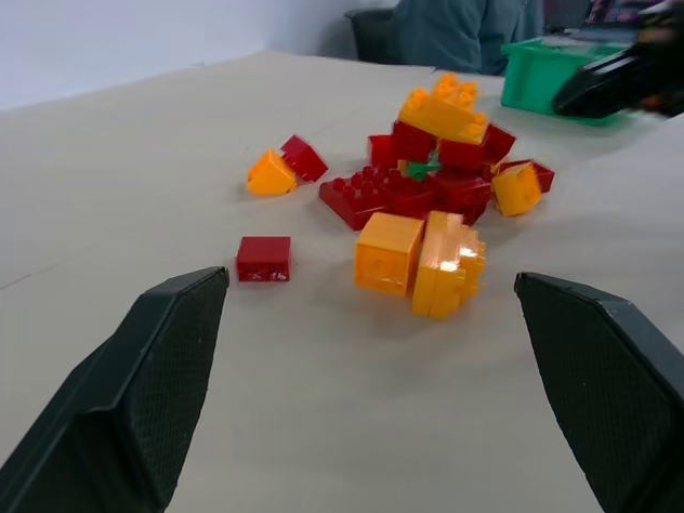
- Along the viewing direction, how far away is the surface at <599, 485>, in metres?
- It's 0.070 metres away.
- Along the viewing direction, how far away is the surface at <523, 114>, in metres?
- It's 0.570 metres away.
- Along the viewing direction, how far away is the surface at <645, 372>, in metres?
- It's 0.061 metres away.
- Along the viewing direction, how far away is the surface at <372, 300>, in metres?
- It's 0.238 metres away.
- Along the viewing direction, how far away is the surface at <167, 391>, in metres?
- It's 0.068 metres away.
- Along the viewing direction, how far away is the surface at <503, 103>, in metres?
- It's 0.599 metres away.
